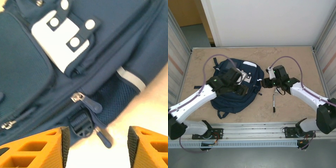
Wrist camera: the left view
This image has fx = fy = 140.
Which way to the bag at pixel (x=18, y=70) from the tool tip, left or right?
Left.
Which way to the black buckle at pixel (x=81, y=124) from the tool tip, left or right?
Left.
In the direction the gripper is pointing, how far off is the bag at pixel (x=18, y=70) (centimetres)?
About 13 cm.
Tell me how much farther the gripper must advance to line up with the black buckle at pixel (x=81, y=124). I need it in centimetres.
About 8 cm.
